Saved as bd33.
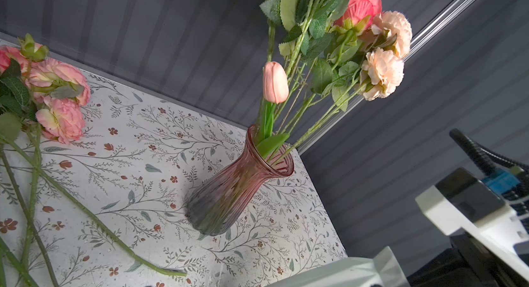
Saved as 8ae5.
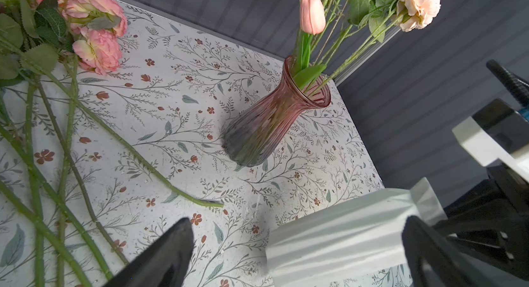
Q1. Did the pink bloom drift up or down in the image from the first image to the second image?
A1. up

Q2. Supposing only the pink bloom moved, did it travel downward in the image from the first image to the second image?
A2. no

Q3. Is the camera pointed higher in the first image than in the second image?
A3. yes

